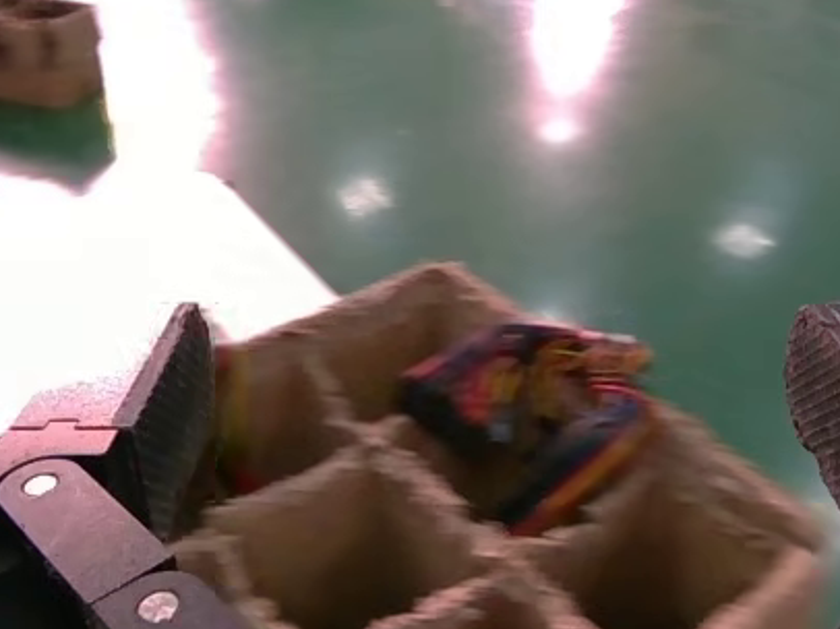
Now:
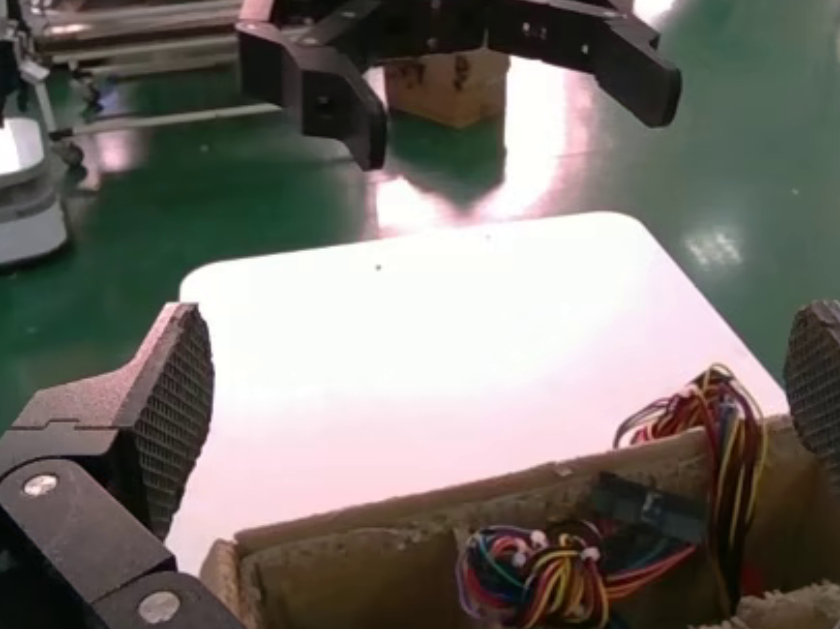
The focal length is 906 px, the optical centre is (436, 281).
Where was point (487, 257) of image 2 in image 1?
[58, 236]
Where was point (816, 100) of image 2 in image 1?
[415, 44]
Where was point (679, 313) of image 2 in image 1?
[258, 261]
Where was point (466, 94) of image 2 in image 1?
[61, 71]
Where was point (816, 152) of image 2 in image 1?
[419, 92]
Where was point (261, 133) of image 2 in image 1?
out of view
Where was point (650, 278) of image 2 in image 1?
[229, 231]
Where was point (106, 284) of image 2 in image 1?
out of view
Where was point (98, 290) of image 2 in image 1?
out of view
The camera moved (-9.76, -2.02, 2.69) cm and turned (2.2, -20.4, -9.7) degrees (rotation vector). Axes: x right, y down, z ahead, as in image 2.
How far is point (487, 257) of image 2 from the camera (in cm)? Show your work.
In image 1: (58, 236)
Lens distortion: small
With the camera's turn undone = (58, 236) rotated by (-2.2, 20.4, 9.7) degrees = (408, 241)
Shift in x = 408 - 487 = -79 px
Pixels from centre = 408 - 436 = -28 px
Depth = (focal length × move right - pixels from centre × move ahead) / shift = (906 × (-9.76) - (-28) × 2.69) / (-79) = (-8842.56 - (-75.32)) / (-79) = -8767.24 / (-79) = 111.0 cm
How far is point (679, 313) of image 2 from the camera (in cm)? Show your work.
In image 1: (258, 261)
Lens distortion: small
With the camera's turn undone = (258, 261) rotated by (-2.2, 20.4, 9.7) degrees = (586, 294)
Shift in x = 586 - 679 = -93 px
Pixels from centre = 586 - 436 = 150 px
Depth = (focal length × move right - pixels from centre × move ahead) / shift = (906 × (-9.76) - 150 × 2.69) / (-93) = (-8842.56 - 403.5) / (-93) = -9246.06 / (-93) = 99.4 cm
